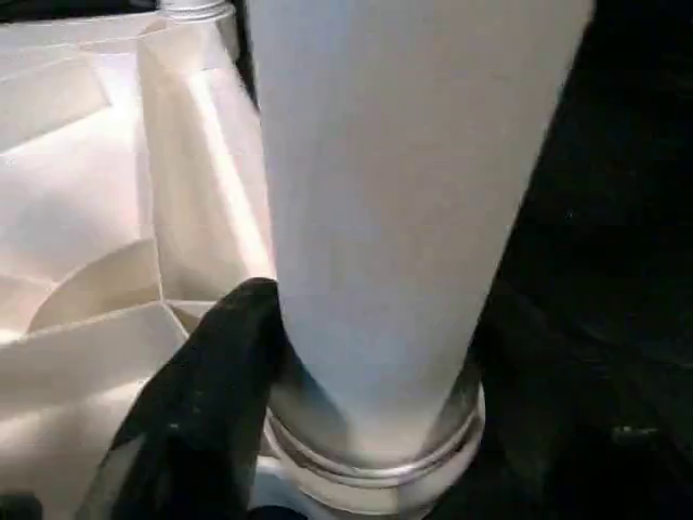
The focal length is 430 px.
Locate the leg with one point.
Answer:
[391,206]

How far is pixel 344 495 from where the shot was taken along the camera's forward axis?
3.42 inches

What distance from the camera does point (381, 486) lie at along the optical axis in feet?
0.28
